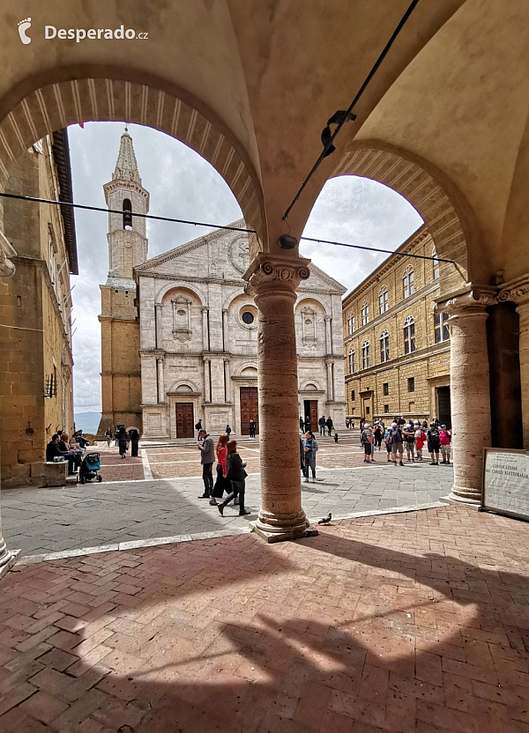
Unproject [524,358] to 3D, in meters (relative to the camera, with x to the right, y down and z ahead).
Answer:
(4.91, -0.16, 6.71)

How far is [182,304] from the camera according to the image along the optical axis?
27.1 m

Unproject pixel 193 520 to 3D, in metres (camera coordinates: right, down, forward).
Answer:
(-1.21, 2.63, 6.06)

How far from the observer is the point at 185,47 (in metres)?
4.34

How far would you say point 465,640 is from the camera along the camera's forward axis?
278 cm

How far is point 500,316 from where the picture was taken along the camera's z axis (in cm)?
689

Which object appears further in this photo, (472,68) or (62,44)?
(472,68)

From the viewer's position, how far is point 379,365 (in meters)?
30.2

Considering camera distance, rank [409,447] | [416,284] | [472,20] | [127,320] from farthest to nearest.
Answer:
[127,320] → [416,284] → [409,447] → [472,20]

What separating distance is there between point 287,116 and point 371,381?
28980mm

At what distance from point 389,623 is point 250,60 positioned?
19.8ft

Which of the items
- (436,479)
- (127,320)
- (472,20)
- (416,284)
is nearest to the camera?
(472,20)

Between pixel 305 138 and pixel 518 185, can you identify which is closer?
pixel 305 138

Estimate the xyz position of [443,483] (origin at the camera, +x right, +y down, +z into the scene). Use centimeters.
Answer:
(451, 295, 896)

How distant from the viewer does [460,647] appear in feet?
8.87

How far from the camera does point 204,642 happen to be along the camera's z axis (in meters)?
2.76

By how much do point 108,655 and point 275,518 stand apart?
2.67 m

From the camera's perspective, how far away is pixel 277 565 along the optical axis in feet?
13.4

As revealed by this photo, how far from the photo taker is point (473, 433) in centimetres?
668

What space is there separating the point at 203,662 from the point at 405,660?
1.46 metres

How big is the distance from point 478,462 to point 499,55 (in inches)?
253

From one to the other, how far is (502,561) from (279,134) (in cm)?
604
